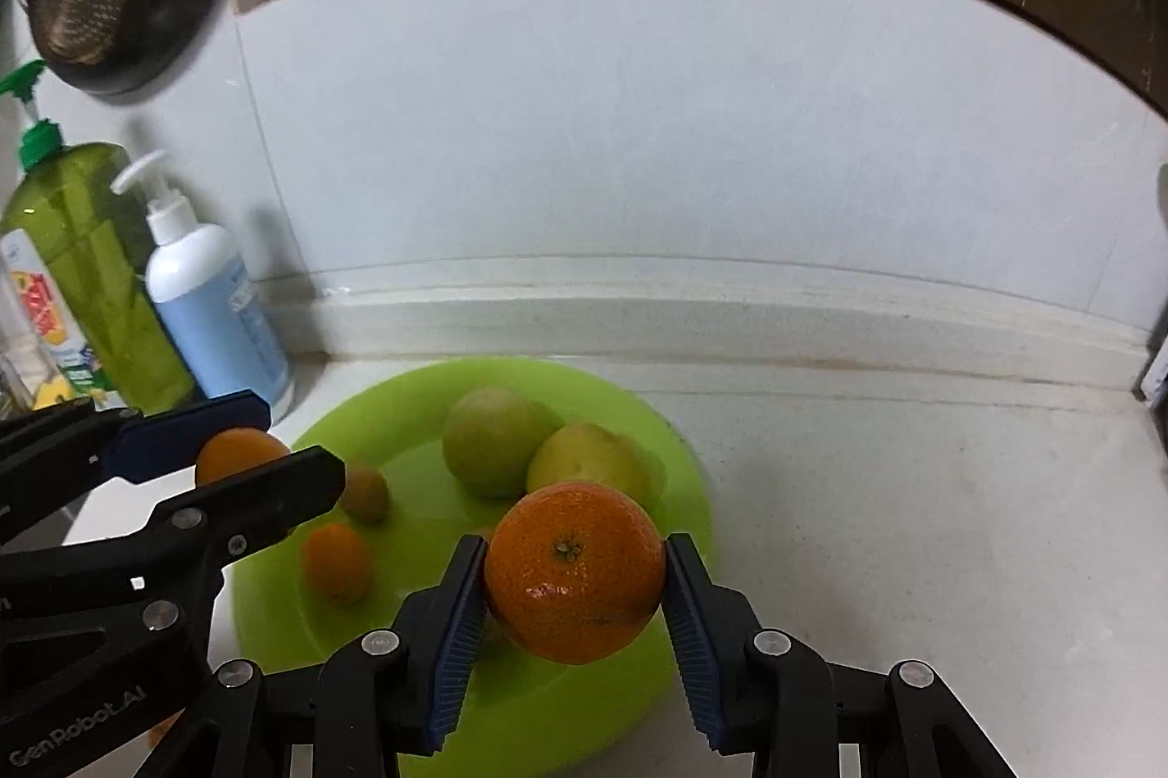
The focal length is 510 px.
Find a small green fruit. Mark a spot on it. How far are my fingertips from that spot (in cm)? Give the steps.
Where the fingertips would meet: at (578, 549), depth: about 12.9 cm
Small green fruit: at (496, 429), depth: about 21.6 cm
Ahead = object depth - fingertip depth = 21.6 - 12.9 = 8.7 cm
Right of the fingertips: about -3.5 cm
Down from the fingertips: about -2.8 cm
Distance = sqrt(ahead^2 + right^2 + down^2) = sqrt(8.7^2 + (-3.5)^2 + (-2.8)^2) = 9.8 cm
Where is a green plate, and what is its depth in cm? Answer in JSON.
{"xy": [533, 718], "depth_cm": 15.5}
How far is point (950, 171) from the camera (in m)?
0.21
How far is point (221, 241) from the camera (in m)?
0.22
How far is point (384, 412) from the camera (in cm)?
26.7
